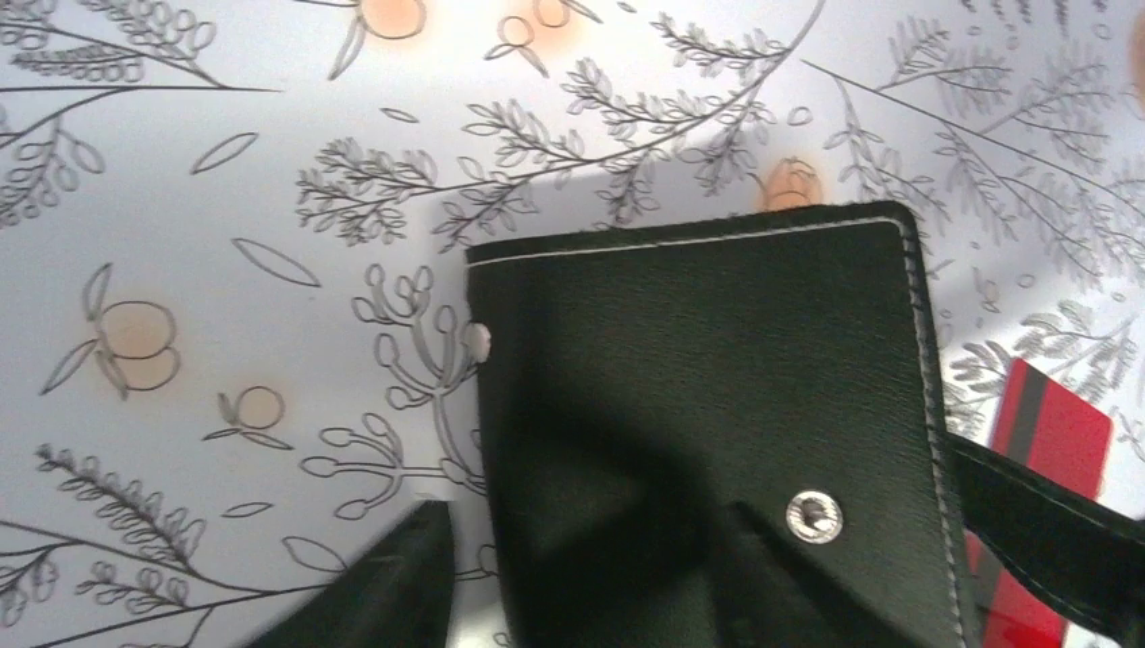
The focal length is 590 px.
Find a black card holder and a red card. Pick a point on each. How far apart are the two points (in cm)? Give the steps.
Black card holder: at (713, 358), depth ≈ 9.3 cm
Red card: at (1051, 428), depth ≈ 17.0 cm
Gap across the image ≈ 12.1 cm
Depth gap = 17.0 − 9.3 = 7.7 cm
Distance = √(gap across the image² + depth gap²) = √(12.1² + 7.7²) = 14.3 cm
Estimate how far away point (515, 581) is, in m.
0.100
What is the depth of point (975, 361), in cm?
15.8
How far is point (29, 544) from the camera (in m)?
0.081
